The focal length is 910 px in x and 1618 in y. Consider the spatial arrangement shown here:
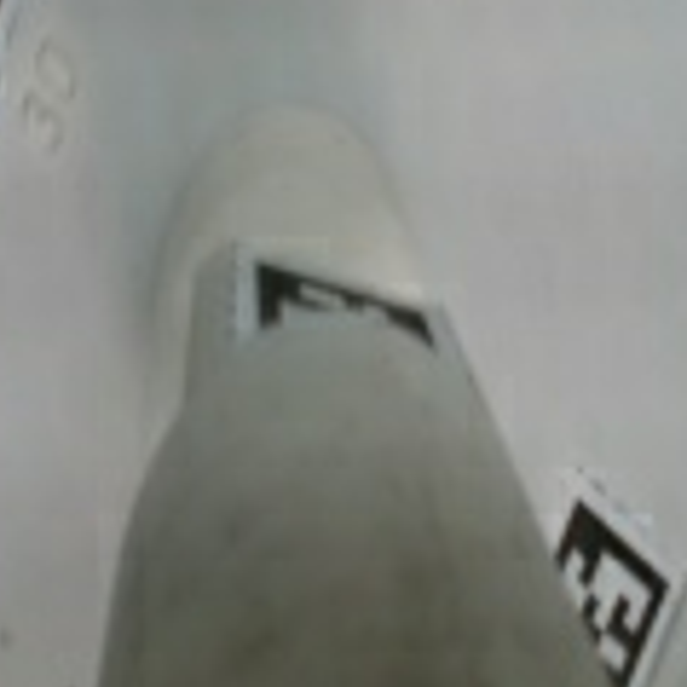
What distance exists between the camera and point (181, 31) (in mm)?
142

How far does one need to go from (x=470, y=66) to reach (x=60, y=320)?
0.071m

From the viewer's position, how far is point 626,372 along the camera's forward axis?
0.532ft

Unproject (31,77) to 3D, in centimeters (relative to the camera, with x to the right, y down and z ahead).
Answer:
(-4.9, -2.3, 14.0)

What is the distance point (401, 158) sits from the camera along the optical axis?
0.151m

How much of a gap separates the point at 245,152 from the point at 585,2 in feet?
0.186

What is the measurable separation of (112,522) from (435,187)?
2.51 inches

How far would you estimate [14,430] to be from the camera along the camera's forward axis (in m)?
0.150

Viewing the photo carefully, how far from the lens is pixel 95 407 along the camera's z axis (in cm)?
15.1

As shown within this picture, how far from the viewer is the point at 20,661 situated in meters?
0.157

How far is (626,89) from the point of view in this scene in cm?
15.3

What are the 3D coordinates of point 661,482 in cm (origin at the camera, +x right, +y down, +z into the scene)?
(5.6, 1.4, 16.7)

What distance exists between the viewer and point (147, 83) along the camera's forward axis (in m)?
0.143

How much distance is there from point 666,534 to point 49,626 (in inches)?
4.34

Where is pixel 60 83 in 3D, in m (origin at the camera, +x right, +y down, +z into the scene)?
(-0.045, -0.023, 0.141)

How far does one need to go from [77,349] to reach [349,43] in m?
0.053

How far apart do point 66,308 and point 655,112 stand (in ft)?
0.325

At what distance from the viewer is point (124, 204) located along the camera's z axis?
146 mm
